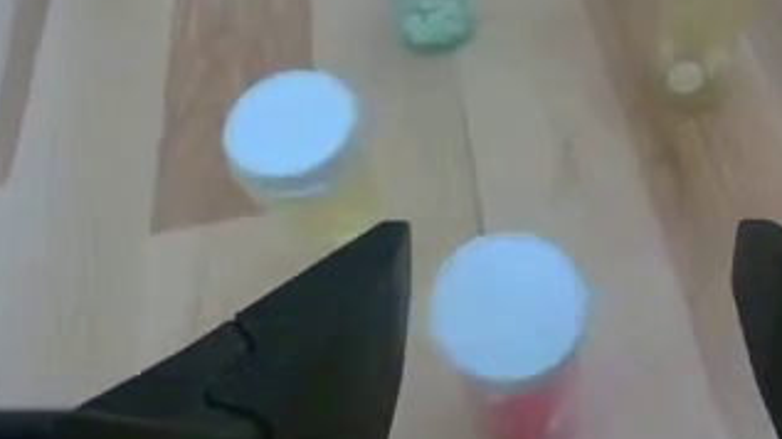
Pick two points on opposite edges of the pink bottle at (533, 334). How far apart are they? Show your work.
Actual size ≈ 2.3 cm
Opposite edges: (460, 375), (585, 307)
Apparent size = sqrt((585 - 460)^2 + (375 - 307)^2) = 142 px
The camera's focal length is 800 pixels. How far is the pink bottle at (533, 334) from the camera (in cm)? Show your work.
Depth = focal length * actual size / apparent size = 800 * 2.3 / 142 = 13.0 cm
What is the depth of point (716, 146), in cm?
21.8
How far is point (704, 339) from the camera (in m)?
0.19
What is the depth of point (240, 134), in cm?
15.6
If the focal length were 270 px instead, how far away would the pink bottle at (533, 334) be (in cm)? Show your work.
Depth = focal length * actual size / apparent size = 270 * 2.3 / 142 = 4.4 cm
